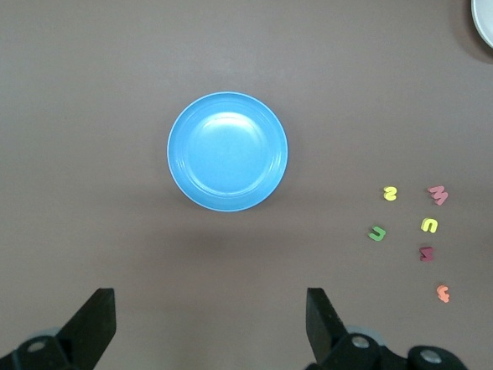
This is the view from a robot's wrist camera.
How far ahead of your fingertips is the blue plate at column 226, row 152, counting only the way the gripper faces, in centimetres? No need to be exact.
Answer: 39
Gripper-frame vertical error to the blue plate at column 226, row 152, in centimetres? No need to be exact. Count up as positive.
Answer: 6
